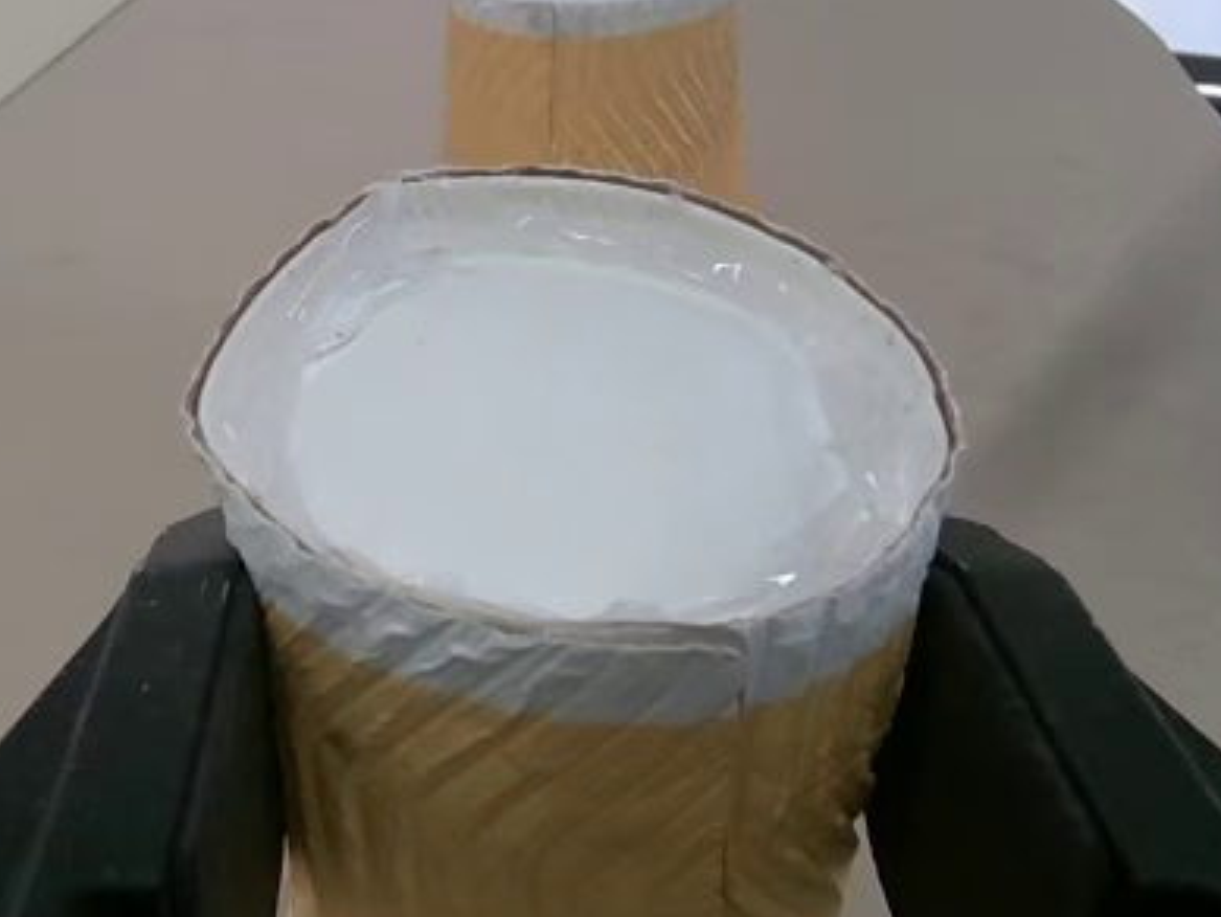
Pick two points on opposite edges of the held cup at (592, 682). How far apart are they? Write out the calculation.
Real size ~ 3.9 cm
Endpoints: (281, 675), (899, 689)
Apparent size = sqrt((899 - 281)**2 + (689 - 675)**2) = 618 px
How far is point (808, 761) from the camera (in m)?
0.072
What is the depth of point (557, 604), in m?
0.066
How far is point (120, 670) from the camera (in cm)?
7.1
